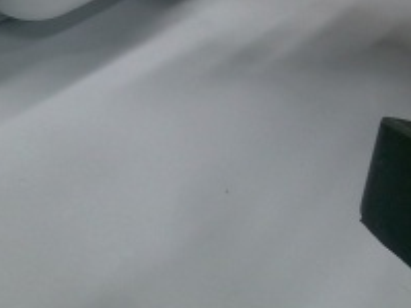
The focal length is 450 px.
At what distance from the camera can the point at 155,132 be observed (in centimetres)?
19.9

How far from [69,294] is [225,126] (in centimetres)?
10.4

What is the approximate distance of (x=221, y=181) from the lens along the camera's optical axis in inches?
7.39

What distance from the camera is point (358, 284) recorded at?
17.0 cm

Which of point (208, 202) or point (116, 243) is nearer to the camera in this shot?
point (116, 243)

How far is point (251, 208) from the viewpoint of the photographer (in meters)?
0.182

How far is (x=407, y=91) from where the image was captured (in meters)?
0.253

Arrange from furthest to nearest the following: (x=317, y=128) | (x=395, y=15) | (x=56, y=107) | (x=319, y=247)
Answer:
(x=395, y=15) → (x=317, y=128) → (x=56, y=107) → (x=319, y=247)

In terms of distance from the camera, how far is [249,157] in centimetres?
20.0

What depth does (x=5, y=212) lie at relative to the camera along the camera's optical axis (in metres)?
0.158

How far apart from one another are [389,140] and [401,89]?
17.2 centimetres

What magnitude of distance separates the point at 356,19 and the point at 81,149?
0.198 m

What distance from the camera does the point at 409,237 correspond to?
0.307 ft

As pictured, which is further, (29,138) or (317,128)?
(317,128)

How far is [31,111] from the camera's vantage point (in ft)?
0.632

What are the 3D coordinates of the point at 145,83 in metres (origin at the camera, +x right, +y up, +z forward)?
(-0.031, 0.035, 0.219)

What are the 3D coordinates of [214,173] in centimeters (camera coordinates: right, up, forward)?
(0.3, -0.8, 19.0)

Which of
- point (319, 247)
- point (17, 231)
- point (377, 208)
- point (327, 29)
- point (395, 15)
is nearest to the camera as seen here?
point (377, 208)

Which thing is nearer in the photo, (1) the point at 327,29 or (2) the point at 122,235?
(2) the point at 122,235

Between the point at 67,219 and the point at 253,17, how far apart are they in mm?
175

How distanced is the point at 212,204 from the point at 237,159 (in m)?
0.028

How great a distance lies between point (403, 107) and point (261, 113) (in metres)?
0.075

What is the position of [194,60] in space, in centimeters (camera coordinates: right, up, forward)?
(-0.7, 5.0, 23.8)
